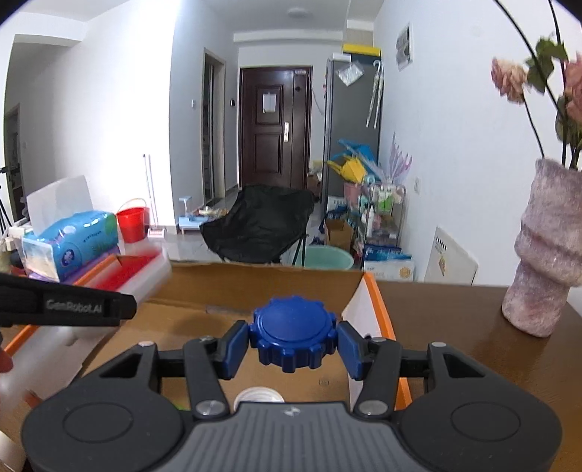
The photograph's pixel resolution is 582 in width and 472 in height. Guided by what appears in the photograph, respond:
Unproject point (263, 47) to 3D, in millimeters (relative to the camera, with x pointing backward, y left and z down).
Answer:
(-3712, 445, -3075)

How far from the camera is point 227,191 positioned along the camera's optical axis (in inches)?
163.01

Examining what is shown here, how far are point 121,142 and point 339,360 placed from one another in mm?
2897

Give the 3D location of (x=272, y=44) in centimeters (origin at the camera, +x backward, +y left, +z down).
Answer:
(-368.1, 30.3, -311.9)

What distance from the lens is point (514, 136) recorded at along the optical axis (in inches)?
24.24

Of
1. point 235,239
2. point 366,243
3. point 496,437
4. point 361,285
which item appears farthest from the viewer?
point 366,243

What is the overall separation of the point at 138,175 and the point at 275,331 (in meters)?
2.82

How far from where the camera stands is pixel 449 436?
0.124 ft

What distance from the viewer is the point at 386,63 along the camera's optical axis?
215.8cm

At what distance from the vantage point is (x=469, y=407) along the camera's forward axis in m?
0.04

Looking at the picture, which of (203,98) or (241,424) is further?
(203,98)

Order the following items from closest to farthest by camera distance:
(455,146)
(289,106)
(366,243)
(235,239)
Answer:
(455,146)
(235,239)
(366,243)
(289,106)

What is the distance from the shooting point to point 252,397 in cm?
19.6

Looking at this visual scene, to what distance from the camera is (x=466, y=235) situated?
944 mm

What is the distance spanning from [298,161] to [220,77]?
1.83m

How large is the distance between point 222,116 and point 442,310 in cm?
389.1

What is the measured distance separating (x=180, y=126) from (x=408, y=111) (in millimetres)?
2105

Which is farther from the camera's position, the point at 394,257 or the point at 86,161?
the point at 86,161

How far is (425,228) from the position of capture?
54.25 inches

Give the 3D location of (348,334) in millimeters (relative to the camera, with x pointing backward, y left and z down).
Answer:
(-113, -25, 43)

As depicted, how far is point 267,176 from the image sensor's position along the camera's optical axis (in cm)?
452.3

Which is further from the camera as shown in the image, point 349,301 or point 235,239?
point 235,239

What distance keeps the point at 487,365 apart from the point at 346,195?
2414 millimetres
